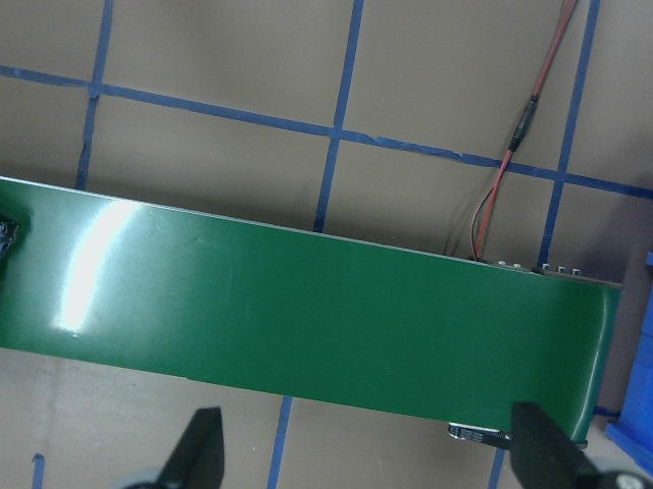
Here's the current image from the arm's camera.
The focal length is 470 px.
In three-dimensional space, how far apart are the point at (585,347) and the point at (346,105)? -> 32.4 centimeters
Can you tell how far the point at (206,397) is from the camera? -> 50.2 centimeters
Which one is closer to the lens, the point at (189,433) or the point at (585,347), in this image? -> The point at (189,433)
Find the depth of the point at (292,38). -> 47.1 centimeters
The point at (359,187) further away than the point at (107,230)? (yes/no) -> Yes
